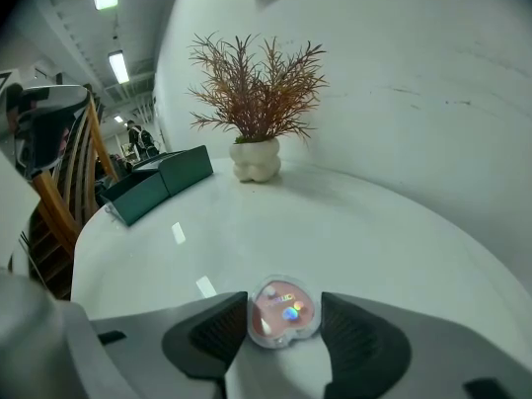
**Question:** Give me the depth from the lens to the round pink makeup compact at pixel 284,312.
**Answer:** 9.6 centimeters

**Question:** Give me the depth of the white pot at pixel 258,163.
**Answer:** 27.2 centimeters

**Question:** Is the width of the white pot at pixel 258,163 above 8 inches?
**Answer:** nope

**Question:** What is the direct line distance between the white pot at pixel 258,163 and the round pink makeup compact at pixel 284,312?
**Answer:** 25.2 centimeters

